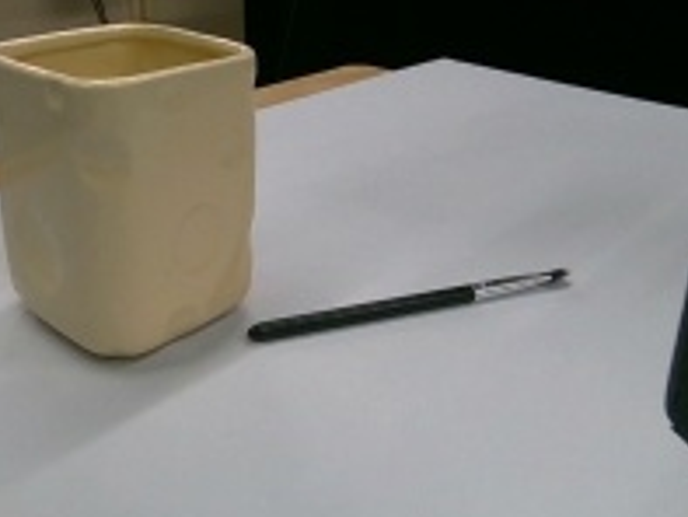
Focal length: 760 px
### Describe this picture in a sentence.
A cream-coloured ceramic cup and a thin brush with a black handle are on a white surface, with part of a dark object at the right edge.

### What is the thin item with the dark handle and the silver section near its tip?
It is a small brush.

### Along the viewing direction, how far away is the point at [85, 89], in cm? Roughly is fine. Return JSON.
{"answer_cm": 22}

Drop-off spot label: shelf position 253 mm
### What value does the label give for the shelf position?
The label gives 253 mm.

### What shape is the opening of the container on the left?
Square with rounded corners

